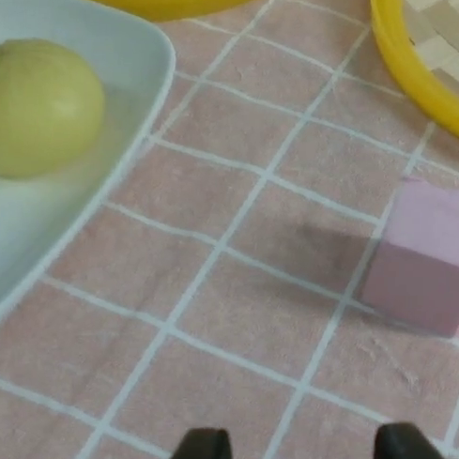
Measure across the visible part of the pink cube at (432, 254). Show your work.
True size: about 4.7 cm
Endpoints: (407, 323), (456, 191)
Size in the image = sqrt((456 - 407)^2 + (323 - 191)^2) = 141 px
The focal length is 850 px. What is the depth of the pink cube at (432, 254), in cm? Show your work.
Depth = focal length * true size / size in the image = 850 * 4.7 / 141 = 28.3 cm
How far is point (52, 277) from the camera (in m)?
0.284
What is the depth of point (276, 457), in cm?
25.1
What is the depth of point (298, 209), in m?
0.318
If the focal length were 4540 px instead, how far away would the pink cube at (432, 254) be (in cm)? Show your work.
Depth = focal length * true size / size in the image = 4540 * 4.7 / 141 = 151.3 cm
